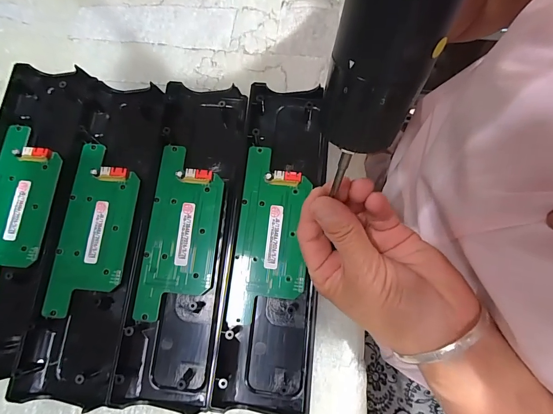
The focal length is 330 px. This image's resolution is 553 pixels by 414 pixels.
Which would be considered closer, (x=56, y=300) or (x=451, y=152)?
(x=451, y=152)

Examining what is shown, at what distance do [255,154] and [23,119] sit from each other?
0.682ft

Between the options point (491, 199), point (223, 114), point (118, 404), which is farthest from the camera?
point (223, 114)

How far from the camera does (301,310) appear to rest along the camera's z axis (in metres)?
0.24

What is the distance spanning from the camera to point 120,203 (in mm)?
255

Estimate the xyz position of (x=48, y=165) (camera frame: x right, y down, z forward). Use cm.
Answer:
(-19.0, -3.5, 26.1)

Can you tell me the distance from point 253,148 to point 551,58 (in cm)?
18.4

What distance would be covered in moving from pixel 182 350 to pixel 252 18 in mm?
299

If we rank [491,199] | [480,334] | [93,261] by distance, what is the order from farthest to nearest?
[93,261] → [480,334] → [491,199]

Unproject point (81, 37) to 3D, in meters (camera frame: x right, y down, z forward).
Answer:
(-0.188, -0.163, 0.303)

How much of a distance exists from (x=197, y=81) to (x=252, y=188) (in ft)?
0.39

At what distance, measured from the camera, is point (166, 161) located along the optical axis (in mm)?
265

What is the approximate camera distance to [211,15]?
0.31m

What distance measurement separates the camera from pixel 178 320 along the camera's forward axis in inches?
9.47

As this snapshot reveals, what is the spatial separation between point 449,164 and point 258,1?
24.6 cm

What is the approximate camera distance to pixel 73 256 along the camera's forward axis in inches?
9.59

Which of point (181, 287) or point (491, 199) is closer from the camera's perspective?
point (491, 199)

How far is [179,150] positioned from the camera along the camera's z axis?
0.27 m

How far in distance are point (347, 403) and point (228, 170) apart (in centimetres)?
19.9

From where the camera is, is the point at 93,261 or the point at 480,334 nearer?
the point at 480,334

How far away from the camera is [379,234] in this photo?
8.09 inches

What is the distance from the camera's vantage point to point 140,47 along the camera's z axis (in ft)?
0.99

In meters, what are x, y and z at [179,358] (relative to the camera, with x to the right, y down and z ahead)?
(-0.071, 0.110, 0.234)
